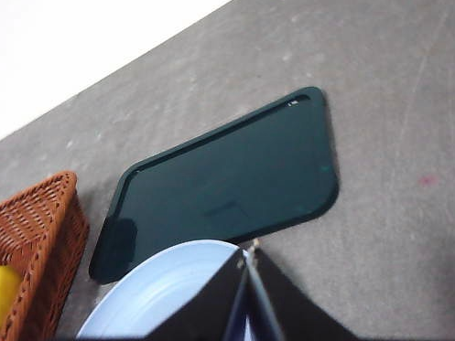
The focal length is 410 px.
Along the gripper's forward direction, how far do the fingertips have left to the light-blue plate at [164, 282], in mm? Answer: 192 mm forward.
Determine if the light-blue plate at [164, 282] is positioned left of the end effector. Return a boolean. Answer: true
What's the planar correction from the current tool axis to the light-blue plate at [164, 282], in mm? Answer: 72 mm left, 138 mm down.
